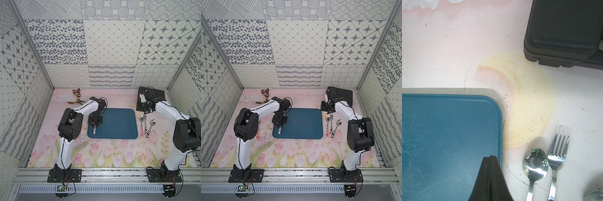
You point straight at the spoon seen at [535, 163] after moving 65 millimetres to the right and 60 millimetres down.
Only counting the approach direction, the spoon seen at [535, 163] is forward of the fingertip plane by 42 millimetres.
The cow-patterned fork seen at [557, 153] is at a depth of 167 millimetres.
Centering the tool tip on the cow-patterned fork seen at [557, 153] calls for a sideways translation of 101 millimetres to the right.
